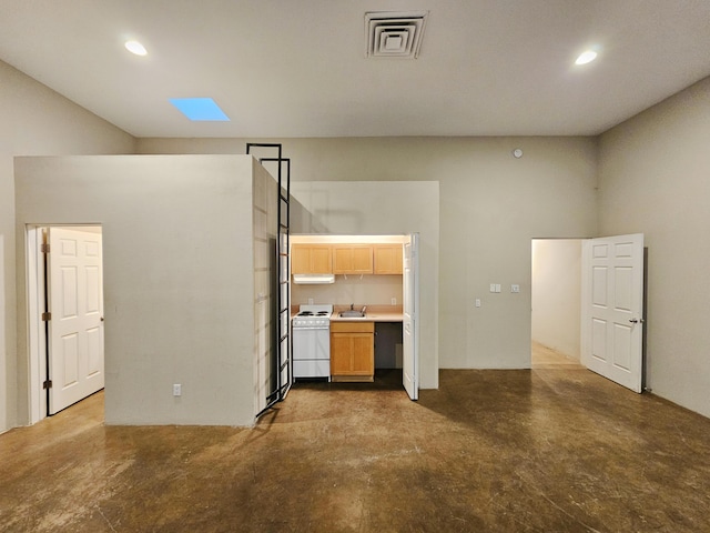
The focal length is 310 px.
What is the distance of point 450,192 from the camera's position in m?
5.12

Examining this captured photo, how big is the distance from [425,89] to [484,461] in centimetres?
392

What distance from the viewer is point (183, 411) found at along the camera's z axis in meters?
3.31

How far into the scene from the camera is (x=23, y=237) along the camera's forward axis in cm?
328

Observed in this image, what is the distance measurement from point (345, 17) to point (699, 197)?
14.3ft

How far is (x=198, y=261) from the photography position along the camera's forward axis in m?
3.30

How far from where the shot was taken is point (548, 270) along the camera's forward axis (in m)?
6.40

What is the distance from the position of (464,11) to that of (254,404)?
411cm

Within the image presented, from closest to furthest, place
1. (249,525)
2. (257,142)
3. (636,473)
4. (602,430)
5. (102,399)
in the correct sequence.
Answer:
1. (249,525)
2. (636,473)
3. (602,430)
4. (102,399)
5. (257,142)

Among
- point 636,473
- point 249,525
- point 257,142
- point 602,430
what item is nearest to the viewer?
point 249,525

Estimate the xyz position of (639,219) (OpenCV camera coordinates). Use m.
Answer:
(3.96, -0.66, 4.38)

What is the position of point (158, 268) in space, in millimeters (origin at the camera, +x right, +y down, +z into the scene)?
(-2061, 17, 3295)

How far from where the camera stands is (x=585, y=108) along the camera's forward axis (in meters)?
4.19

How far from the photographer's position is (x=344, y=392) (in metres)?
4.23

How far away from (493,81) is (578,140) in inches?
102

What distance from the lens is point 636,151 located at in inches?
174

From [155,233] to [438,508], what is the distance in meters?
3.53

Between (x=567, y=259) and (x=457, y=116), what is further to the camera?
(x=567, y=259)

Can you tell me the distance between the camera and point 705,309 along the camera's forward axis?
357 cm

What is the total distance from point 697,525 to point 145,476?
3967 millimetres

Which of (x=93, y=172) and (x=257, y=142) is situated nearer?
(x=93, y=172)

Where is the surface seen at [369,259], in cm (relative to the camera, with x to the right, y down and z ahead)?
(23, -11, 489)
